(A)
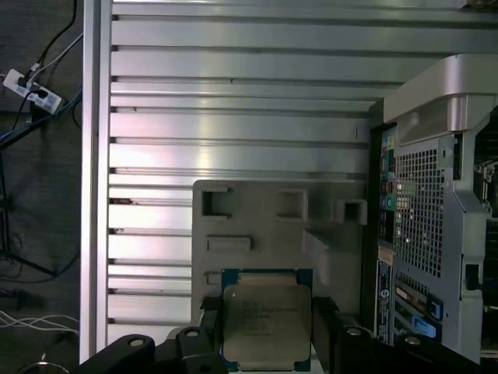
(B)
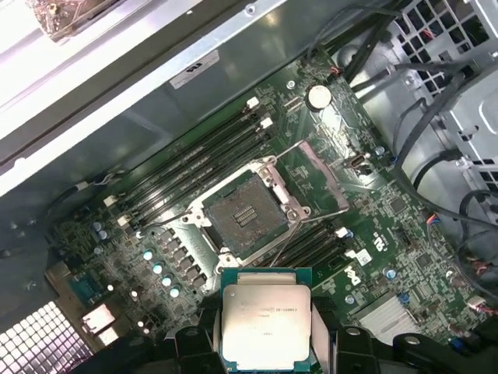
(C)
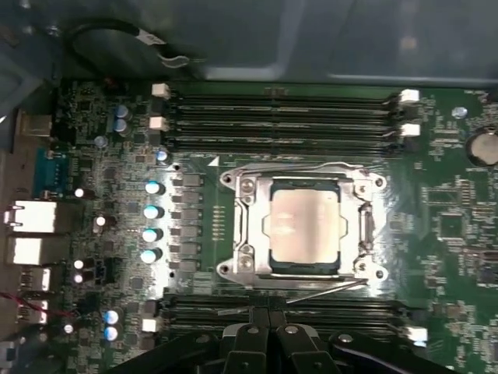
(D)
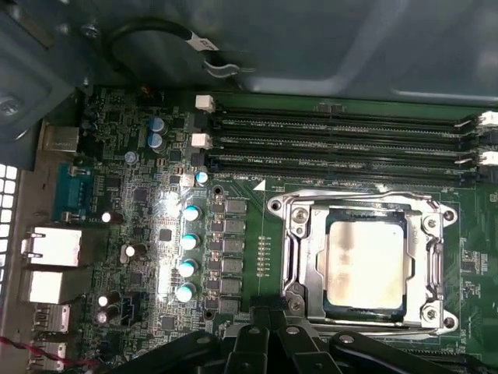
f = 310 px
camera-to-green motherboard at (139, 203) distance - 17.2 cm
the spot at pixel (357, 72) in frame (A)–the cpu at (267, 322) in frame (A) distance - 35.6 cm
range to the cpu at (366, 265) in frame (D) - 15.9 cm
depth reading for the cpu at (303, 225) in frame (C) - 18.5 cm
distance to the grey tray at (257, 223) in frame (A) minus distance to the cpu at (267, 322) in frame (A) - 25.0 cm
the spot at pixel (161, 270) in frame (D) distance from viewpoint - 16.8 cm
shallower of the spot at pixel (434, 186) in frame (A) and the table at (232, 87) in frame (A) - The spot at pixel (434, 186) in frame (A)
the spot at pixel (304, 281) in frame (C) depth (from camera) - 18.7 cm
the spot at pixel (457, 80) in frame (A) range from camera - 23.1 cm
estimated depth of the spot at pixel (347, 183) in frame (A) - 39.4 cm
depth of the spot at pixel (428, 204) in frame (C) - 19.3 cm
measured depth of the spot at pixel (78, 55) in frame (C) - 16.2 cm
